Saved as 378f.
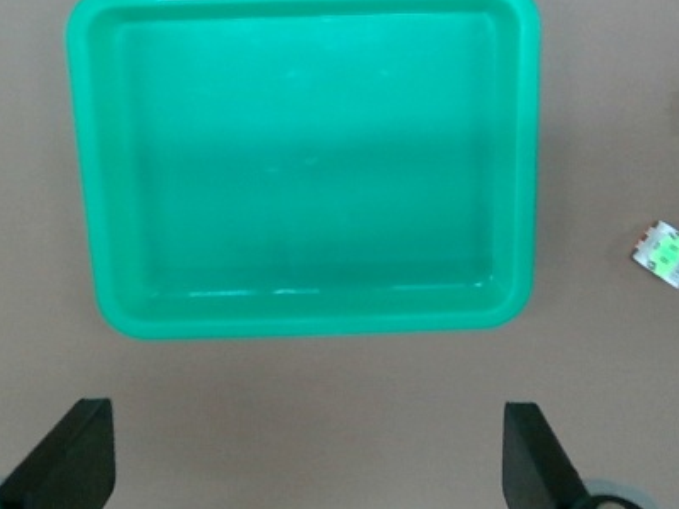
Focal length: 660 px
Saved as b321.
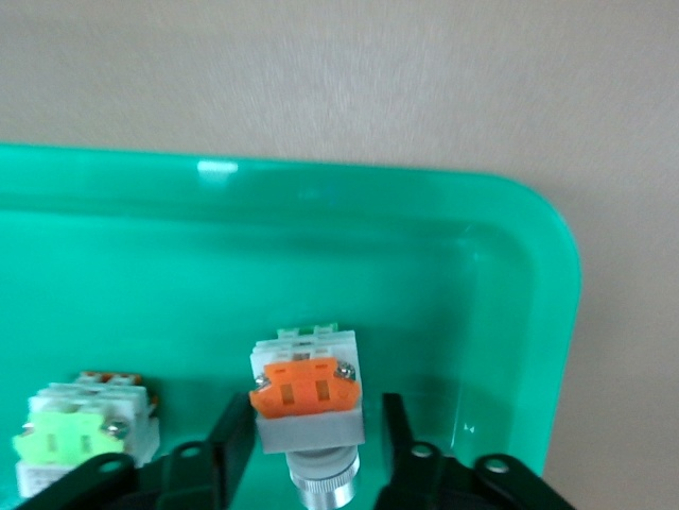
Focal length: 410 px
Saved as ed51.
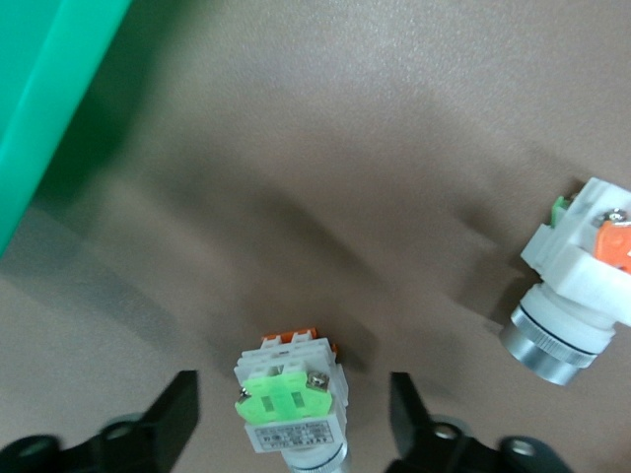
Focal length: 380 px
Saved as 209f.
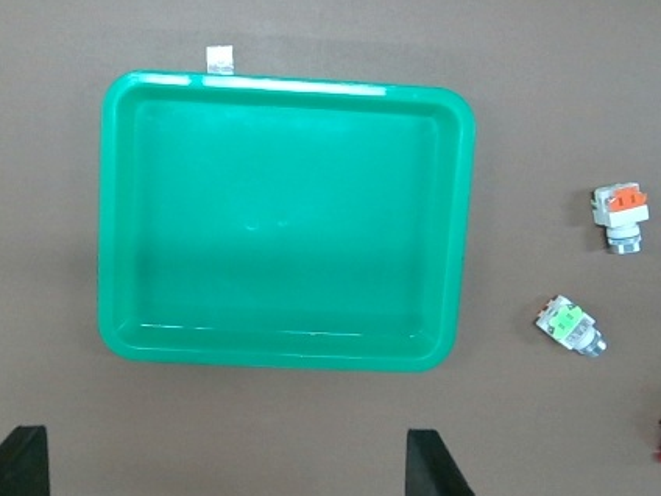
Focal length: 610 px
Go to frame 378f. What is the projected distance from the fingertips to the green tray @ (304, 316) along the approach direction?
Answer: Approx. 341 mm.
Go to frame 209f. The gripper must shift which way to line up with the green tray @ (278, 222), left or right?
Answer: Right.
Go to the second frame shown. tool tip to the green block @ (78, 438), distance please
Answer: Approx. 86 mm.
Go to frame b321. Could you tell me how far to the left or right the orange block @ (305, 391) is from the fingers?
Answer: Left by 2 mm.
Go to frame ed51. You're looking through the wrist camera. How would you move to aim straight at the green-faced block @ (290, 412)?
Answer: Left by 1 mm, down by 3 mm.
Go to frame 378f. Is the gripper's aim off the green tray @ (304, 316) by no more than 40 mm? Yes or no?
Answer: No.
